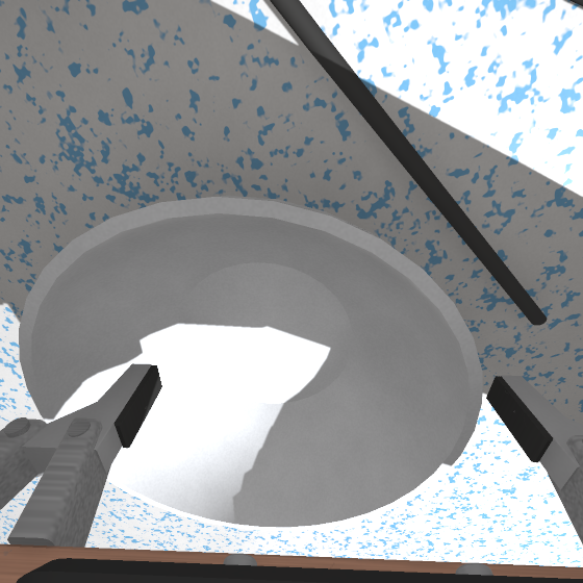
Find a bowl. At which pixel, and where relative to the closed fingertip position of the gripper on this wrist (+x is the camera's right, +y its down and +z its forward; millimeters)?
[258, 360], offset (-23, -2, 20)

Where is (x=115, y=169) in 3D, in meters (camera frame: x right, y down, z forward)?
(-0.053, -0.037, 0.091)

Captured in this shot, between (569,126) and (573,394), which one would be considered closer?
(569,126)

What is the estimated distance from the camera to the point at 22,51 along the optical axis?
7.8cm

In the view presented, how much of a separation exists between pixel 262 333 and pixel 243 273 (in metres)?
0.025

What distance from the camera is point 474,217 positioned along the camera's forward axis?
0.091 meters

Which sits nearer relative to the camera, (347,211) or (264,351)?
(347,211)

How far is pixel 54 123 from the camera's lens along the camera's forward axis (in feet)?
0.281

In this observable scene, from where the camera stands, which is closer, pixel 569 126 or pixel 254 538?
pixel 569 126

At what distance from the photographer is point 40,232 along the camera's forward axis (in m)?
0.102

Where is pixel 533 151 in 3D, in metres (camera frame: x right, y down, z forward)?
(0.065, -0.038, 0.082)

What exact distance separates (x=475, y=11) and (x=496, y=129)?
0.087ft

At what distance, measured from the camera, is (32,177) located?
0.093 meters

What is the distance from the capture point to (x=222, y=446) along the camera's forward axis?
125mm

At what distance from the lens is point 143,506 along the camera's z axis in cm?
18.6

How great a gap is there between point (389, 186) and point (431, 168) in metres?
0.012

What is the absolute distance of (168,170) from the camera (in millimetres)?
90
